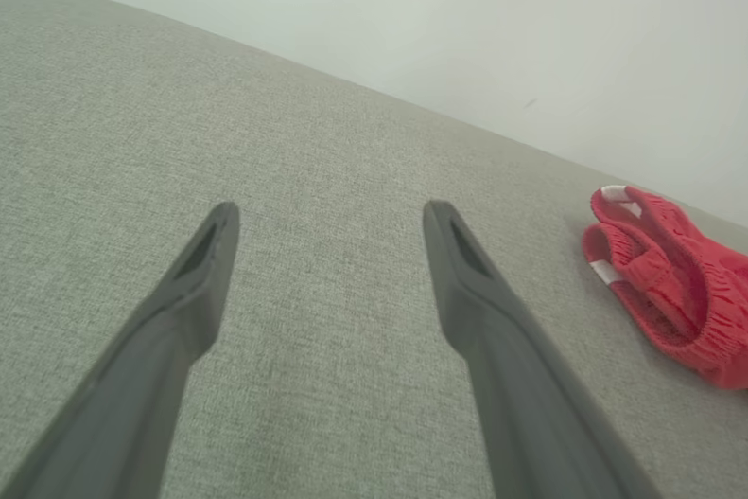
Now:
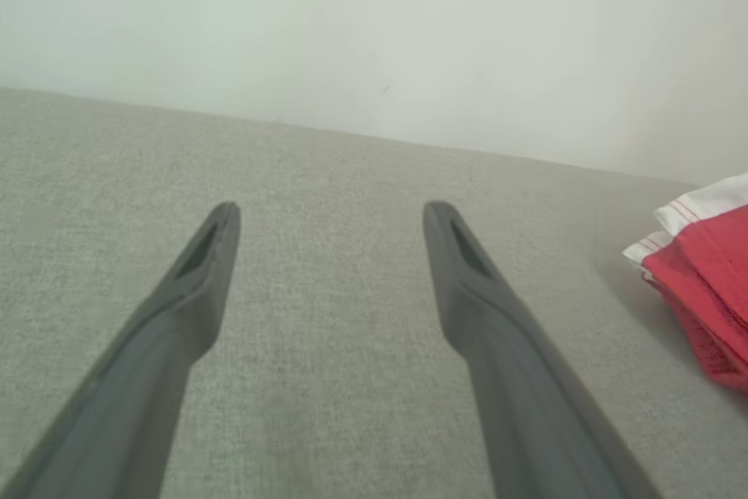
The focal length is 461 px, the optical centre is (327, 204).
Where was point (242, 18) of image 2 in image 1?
[428, 24]
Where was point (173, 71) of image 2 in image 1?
[358, 58]
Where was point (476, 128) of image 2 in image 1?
[614, 163]
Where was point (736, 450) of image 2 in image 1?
out of view
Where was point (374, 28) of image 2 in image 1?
[541, 53]
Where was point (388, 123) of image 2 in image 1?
[531, 140]
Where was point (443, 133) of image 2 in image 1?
[581, 161]
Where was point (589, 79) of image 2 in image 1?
[742, 139]
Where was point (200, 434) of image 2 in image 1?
[421, 292]
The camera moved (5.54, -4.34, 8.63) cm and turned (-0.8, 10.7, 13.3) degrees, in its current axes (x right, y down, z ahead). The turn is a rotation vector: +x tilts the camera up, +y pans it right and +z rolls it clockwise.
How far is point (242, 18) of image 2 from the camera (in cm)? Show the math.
In image 1: (428, 24)
Lens distortion: small
Corrected for the turn = (428, 24) rotated by (0.8, -10.7, -13.3) degrees = (297, 11)
Disparity in x = 297 - 242 = 55 px
Pixels from centre = 297 - 327 = -30 px
Depth = (focal length · move right - pixels from centre · move ahead) / disparity = (461 · 5.54 - (-30) · 8.63) / 55 = (2553.94 - (-258.9)) / 55 = 2812.84 / 55 = 51.1 cm
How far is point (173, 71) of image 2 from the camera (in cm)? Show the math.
In image 1: (358, 58)
Lens distortion: small
Corrected for the turn = (358, 58) rotated by (0.8, -10.7, -13.3) degrees = (236, 56)
Disparity in x = 236 - 173 = 63 px
Pixels from centre = 236 - 327 = -91 px
Depth = (focal length · move right - pixels from centre · move ahead) / disparity = (461 · 5.54 - (-91) · 8.63) / 63 = (2553.94 - (-785.33)) / 63 = 3339.27 / 63 = 53.0 cm
